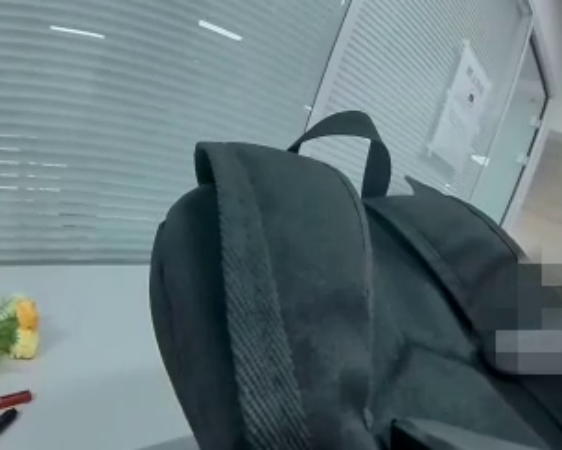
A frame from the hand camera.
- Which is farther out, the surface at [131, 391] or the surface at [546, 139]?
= surface at [546, 139]
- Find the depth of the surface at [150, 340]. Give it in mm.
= 362
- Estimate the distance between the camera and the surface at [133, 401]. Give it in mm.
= 254
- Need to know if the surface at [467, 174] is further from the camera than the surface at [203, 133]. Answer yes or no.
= Yes
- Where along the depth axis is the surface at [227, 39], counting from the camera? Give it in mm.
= 548
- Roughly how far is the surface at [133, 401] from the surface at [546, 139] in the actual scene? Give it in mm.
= 2947
